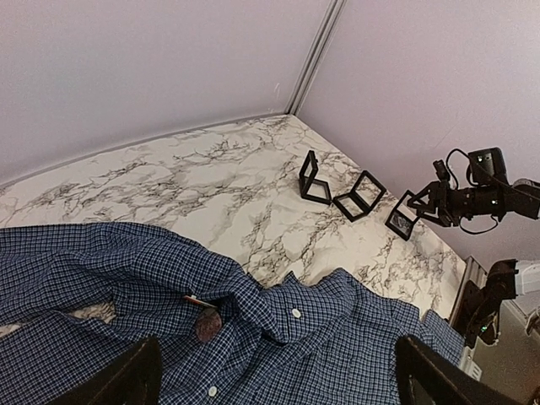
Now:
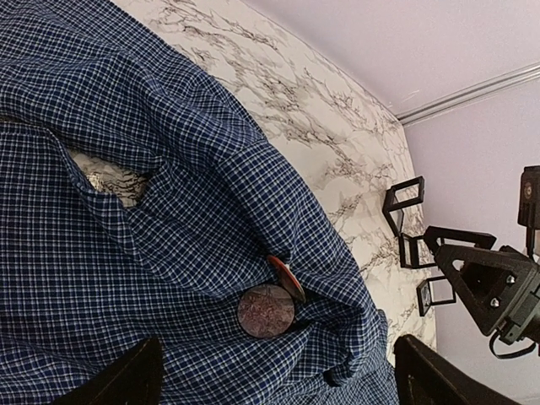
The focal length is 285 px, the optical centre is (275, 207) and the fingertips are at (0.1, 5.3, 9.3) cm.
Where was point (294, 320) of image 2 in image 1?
[222, 321]
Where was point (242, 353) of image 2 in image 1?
[197, 354]
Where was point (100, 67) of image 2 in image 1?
[55, 267]
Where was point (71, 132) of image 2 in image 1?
[64, 304]
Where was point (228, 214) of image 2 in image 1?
[155, 289]
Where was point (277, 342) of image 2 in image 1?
[215, 339]
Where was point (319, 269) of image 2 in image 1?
[214, 285]
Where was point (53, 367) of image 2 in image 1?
out of view
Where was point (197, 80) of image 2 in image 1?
[105, 231]
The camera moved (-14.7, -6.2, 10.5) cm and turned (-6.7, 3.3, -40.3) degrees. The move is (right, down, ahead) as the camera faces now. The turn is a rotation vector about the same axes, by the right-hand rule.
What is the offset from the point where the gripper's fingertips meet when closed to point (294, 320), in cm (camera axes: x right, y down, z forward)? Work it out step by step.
Same point in image 1: (222, 321)
Lens distortion: too large to triangulate
Depth ≈ 19.8 cm
Right of the camera ≈ 1.3 cm
Down from the camera ≈ 8.3 cm
From the fingertips = (right, down, depth) − fingertips = (1.3, 8.3, 19.8) − (0.1, 5.3, 9.3) = (1.2, 3.0, 10.5) cm
Would closing now pinch that exact spot? no
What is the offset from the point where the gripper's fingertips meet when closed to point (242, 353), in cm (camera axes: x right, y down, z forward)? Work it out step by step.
Same point in image 1: (197, 354)
Lens distortion: too large to triangulate
Depth ≈ 16.5 cm
Right of the camera ≈ -2.1 cm
Down from the camera ≈ 9.3 cm
From the fingertips = (right, down, depth) − fingertips = (-2.1, 9.3, 16.5) − (0.1, 5.3, 9.3) = (-2.2, 4.0, 7.2) cm
Would closing now pinch that exact spot? no
